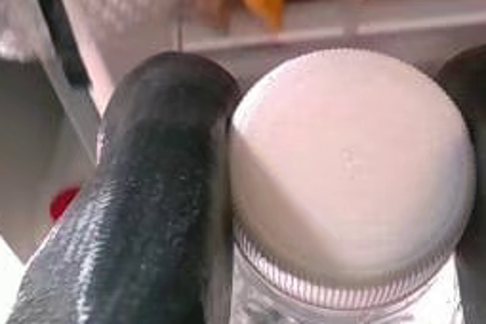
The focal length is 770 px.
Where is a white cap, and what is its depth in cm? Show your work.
Location: (351, 151)
Edge pixels: (352, 50), (352, 307)
Apparent span = 307 - 50 = 257 px
True span ≈ 2.9 cm
Depth = focal length × true span / apparent span = 770 × 2.9 / 257 = 8.7 cm
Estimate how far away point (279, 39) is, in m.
0.58
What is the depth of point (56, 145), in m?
0.66
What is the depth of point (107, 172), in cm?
7.2
